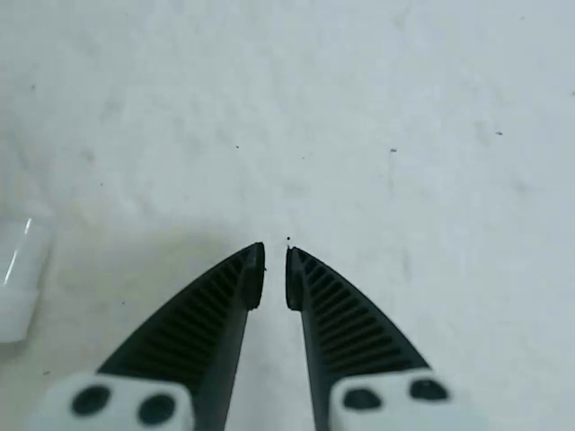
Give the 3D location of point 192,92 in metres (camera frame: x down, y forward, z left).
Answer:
(-0.047, 0.156, 0.040)

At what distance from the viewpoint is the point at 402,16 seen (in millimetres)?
164

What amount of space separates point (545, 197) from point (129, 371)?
0.162 m

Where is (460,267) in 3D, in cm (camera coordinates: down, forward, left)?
(2.0, 15.9, -6.5)

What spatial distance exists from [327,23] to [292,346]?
126 millimetres

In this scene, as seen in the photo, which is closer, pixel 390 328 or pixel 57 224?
pixel 390 328

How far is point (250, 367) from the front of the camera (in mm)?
151

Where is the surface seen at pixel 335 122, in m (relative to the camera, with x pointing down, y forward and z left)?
(-0.037, 0.160, -0.016)

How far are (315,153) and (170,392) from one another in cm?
10.6

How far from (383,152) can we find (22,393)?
0.161m

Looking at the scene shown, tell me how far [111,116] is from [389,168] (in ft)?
0.355

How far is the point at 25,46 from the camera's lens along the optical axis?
0.502 feet

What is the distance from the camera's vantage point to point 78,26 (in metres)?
0.154

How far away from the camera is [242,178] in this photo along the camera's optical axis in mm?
156

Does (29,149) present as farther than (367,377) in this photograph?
Yes

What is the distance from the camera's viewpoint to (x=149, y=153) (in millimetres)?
154

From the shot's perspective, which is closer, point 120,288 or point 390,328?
point 390,328

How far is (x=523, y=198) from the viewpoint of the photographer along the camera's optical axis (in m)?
0.163

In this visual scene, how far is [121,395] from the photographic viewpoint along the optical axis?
7.3 cm

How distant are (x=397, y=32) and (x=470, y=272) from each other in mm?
100

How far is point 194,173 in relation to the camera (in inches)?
6.08
